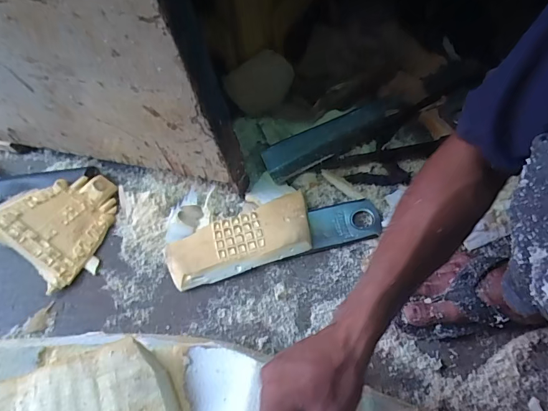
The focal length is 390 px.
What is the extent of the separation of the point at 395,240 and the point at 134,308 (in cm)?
42.9

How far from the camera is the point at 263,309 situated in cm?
58.2

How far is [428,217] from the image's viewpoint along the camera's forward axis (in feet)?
1.132

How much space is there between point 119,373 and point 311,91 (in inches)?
24.48

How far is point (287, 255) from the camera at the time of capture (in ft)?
2.017

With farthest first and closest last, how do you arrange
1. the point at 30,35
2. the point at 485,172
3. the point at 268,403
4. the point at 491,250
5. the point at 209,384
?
the point at 491,250 > the point at 30,35 > the point at 209,384 > the point at 485,172 > the point at 268,403

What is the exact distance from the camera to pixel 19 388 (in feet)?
1.328

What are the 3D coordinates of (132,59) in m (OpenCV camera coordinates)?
(-0.163, -0.170, 0.467)

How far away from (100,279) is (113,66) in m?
0.333

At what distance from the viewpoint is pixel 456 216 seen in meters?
0.353

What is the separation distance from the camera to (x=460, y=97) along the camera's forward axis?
0.745 meters

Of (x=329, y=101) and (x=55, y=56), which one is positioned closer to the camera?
(x=55, y=56)

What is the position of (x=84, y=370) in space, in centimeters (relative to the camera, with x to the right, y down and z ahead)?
(-19.3, 16.9, 41.3)

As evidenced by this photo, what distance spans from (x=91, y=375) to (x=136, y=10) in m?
0.372

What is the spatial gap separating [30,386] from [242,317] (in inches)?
10.35

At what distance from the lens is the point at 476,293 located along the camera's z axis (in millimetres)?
509

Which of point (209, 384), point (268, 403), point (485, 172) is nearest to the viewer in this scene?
point (268, 403)

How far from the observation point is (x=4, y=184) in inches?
28.55

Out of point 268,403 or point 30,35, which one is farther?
point 30,35

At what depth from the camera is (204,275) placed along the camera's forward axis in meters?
0.604

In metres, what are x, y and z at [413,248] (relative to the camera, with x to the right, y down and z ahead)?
(0.123, 0.038, 0.340)

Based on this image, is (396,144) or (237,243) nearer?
(237,243)

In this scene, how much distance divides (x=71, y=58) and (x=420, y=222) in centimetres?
45.5
